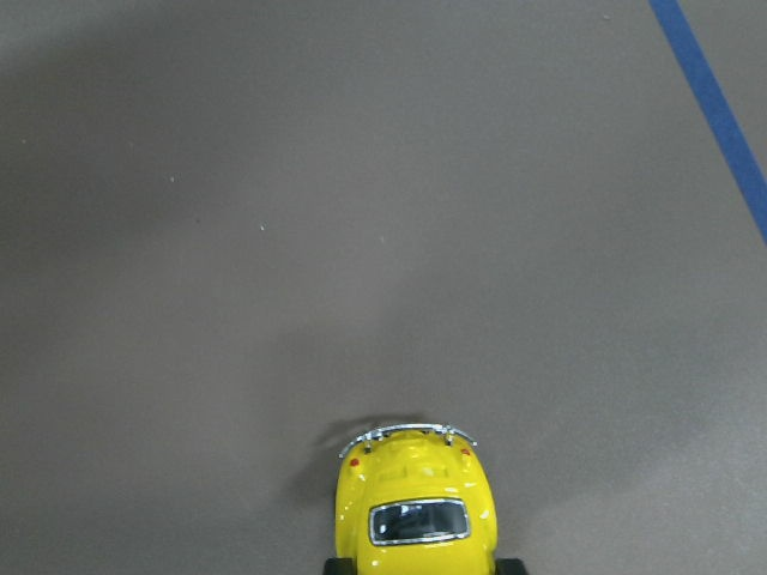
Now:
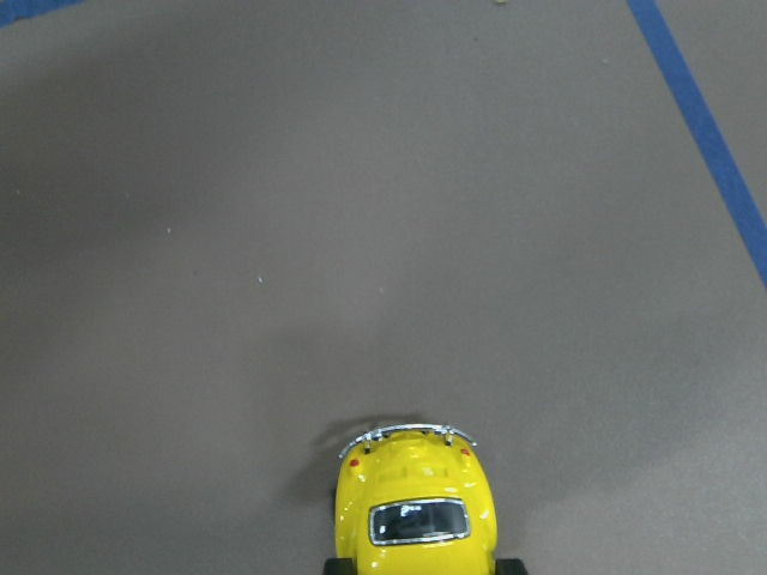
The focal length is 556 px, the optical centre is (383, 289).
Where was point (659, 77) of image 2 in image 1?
[675, 65]
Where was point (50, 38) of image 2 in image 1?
out of view
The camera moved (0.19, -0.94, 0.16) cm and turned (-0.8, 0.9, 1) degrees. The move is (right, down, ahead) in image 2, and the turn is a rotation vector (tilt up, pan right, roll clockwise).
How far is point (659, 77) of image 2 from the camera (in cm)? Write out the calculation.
Match in image 1: (675, 65)
Lens distortion: small
Without the rotation = (675, 65) rotated by (0.8, -0.9, -1) degrees = (662, 53)
Parallax in y = 53 − 77 = -24 px
Pixels from centre = 53 − 289 = -236 px
Depth = (focal length × move down − pixels from centre × move ahead) / parallax = (556 × (-0.94) − (-236) × 0.16) / (-24) = (-522.64 − (-37.76)) / (-24) = -484.88 / (-24) = 20.2 cm
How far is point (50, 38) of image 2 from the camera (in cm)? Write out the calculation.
Match in image 1: out of view, so can't triangulate
Depth ≈ 19.9 cm
